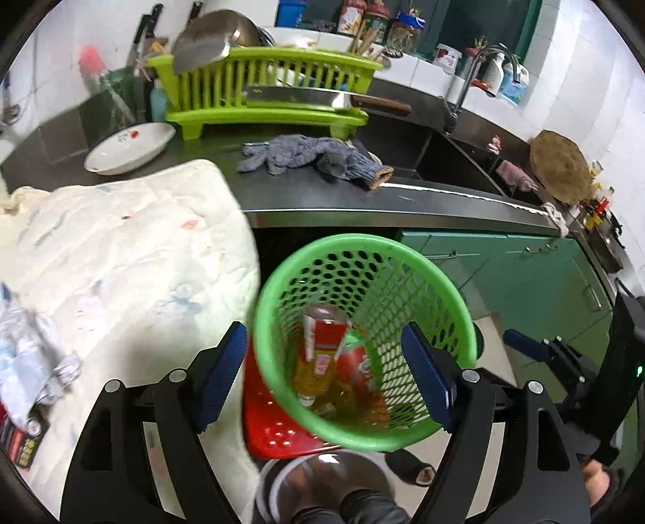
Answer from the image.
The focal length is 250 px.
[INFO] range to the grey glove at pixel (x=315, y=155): 34.6 centimetres
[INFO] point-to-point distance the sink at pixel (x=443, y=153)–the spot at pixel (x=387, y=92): 27.0 centimetres
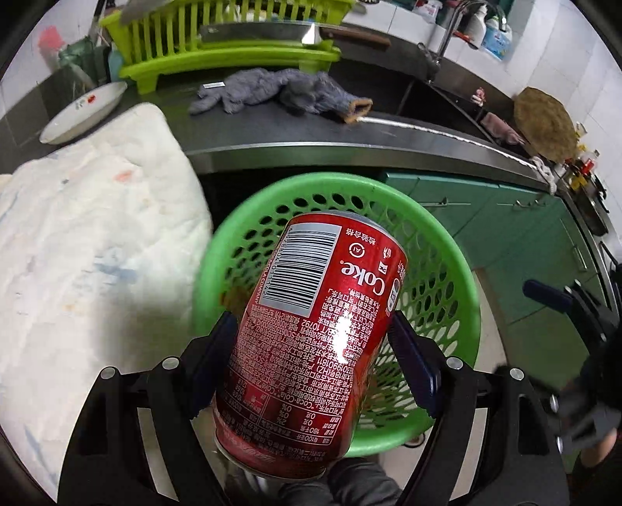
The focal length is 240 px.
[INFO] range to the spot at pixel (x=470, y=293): 21.1 centimetres
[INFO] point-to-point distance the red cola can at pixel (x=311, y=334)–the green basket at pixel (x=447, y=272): 22.6 centimetres
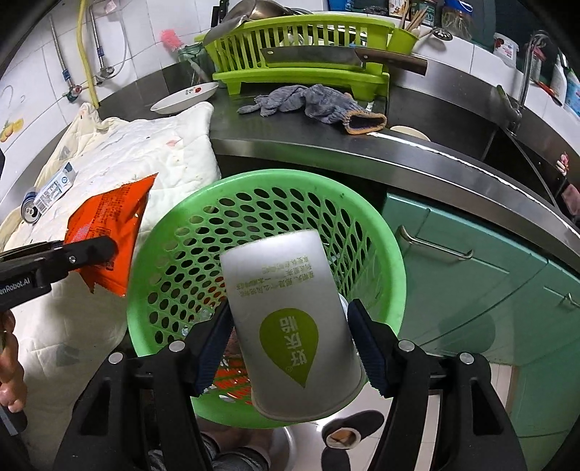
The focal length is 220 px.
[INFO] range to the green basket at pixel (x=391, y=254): 18.6 centimetres
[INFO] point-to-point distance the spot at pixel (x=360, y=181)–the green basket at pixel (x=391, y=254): 12.2 centimetres
